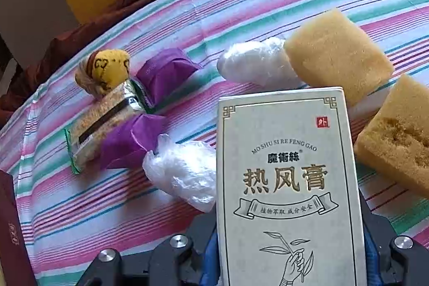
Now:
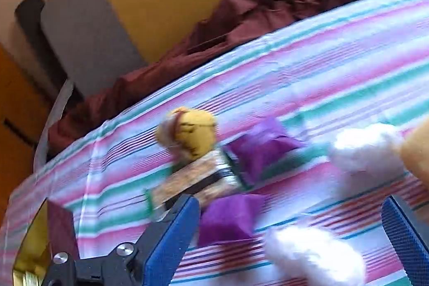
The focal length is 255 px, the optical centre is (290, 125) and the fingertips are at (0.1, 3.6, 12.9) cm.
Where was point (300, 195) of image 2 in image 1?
[197, 114]
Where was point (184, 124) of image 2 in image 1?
[98, 60]
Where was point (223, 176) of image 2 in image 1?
[128, 103]
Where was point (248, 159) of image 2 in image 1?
[150, 83]
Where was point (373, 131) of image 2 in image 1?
[264, 43]
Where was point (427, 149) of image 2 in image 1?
[313, 48]
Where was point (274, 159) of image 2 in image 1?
[176, 83]
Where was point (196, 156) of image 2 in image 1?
[108, 89]
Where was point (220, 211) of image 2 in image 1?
[118, 131]
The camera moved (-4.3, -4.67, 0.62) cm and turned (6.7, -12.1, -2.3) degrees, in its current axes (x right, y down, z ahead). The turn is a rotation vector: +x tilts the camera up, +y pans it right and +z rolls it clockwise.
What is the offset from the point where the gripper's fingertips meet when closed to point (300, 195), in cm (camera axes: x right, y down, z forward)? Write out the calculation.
Same point in image 1: (197, 114)
Lens distortion: small
Corrected for the turn = (197, 114) rotated by (-6.7, 12.1, 2.3) degrees = (254, 141)
Shift in y = 141 - 195 = -54 px
Pixels from centre = 141 - 125 = 16 px
Depth = (focal length * move down - pixels from centre * move ahead) / shift = (255 * (-4.67) - 16 * 0.62) / (-54) = (-1190.85 - 9.92) / (-54) = -1200.77 / (-54) = 22.2 cm
Right of the camera = (x - centre x) * depth / focal length = (300 - 290) * 22.2 / 255 = 0.9 cm
Down from the camera = (y - centre y) * depth / focal length = (195 - 125) * 22.2 / 255 = 6.1 cm
Offset = (right, down, depth) - fingertips = (0.9, 6.1, 22.2) - (0.1, 3.6, 12.9) = (0.8, 2.5, 9.3) cm
Between the fingers? no
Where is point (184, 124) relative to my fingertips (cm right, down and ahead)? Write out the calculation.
Same point in image 1: (98, 60)
Lens distortion: too large to triangulate
Estimated depth: about 23.6 cm
Right of the camera: about -10.4 cm
Down from the camera: about -0.1 cm
Offset = (right, down, depth) - fingertips = (-10.4, -0.1, 23.6) - (0.1, 3.6, 12.9) = (-10.5, -3.7, 10.7) cm
Between the fingers? no
